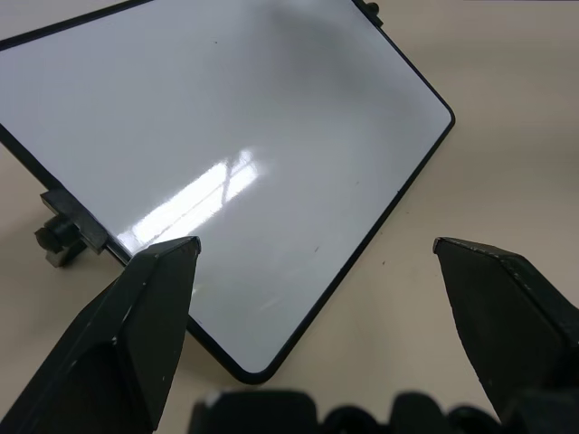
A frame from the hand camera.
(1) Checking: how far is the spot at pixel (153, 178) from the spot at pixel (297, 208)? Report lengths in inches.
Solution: 2.7 inches
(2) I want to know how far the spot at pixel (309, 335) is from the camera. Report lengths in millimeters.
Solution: 185 millimeters
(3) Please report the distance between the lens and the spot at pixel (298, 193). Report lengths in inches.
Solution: 7.1 inches
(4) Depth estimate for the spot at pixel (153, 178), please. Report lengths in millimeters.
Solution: 153 millimeters
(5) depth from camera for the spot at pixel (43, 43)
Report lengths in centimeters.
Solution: 15.2 centimeters
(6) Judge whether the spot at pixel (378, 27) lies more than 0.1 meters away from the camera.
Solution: yep
